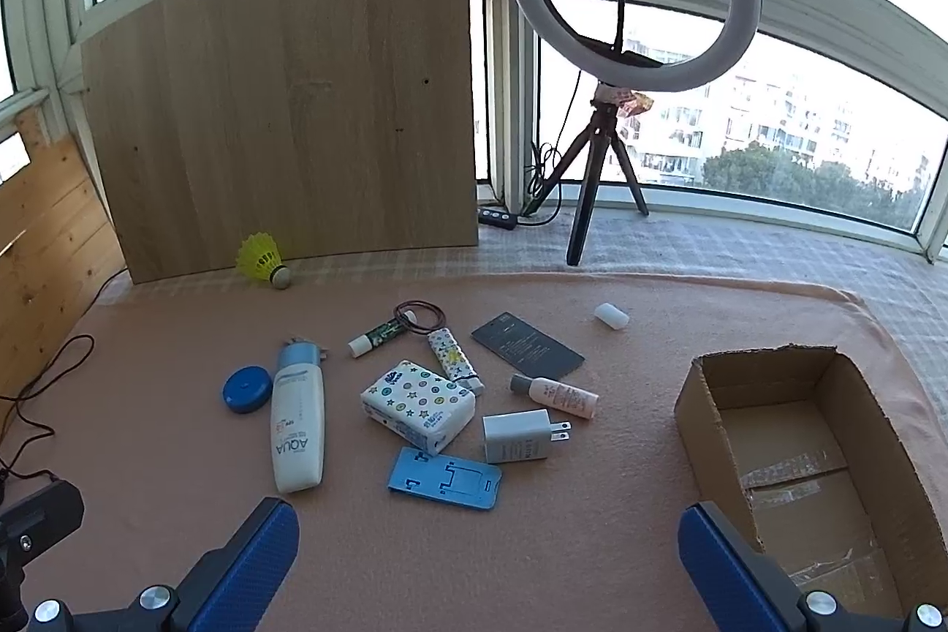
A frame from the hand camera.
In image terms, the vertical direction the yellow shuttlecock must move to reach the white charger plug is down.
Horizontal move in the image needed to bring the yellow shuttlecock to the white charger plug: right.
